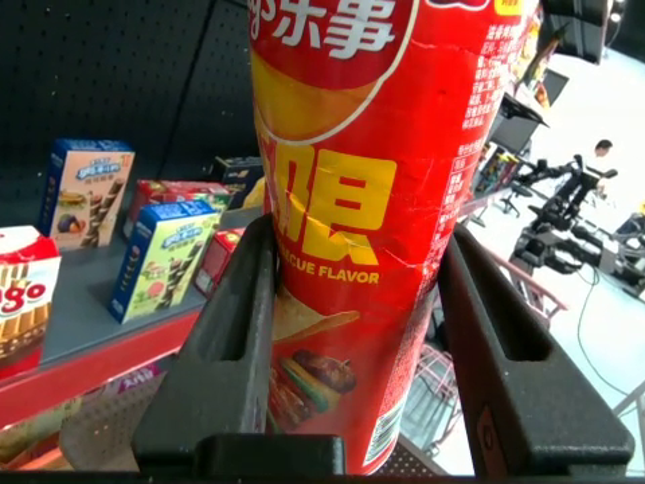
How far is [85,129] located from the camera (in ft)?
2.011

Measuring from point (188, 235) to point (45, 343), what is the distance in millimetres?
175

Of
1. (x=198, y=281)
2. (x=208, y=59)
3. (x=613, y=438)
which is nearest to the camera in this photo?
(x=613, y=438)

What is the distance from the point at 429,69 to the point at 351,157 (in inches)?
0.88

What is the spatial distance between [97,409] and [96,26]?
461 mm

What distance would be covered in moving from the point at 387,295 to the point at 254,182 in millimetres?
761

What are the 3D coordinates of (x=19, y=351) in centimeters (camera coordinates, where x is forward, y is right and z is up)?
(37.8, -26.5, -9.6)

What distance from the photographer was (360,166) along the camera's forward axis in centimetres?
8.9

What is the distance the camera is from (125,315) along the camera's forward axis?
0.494 metres

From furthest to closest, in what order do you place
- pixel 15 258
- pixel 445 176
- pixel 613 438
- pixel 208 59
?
pixel 208 59, pixel 15 258, pixel 445 176, pixel 613 438

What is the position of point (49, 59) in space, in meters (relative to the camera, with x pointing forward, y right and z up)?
(0.525, -0.332, 0.221)

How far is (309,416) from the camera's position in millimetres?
125

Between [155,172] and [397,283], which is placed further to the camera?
[155,172]

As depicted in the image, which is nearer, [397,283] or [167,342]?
[397,283]

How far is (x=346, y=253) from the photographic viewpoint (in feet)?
0.328

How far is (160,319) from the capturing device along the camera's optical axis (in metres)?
0.534

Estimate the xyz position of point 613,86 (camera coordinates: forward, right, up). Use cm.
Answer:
(468.3, 316.4, 169.2)

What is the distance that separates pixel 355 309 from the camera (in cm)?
10.6

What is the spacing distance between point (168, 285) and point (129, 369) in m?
0.102

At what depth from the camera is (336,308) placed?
0.348ft

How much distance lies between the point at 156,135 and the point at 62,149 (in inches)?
10.03

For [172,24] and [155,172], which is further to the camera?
[155,172]

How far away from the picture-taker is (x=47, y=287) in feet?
1.166
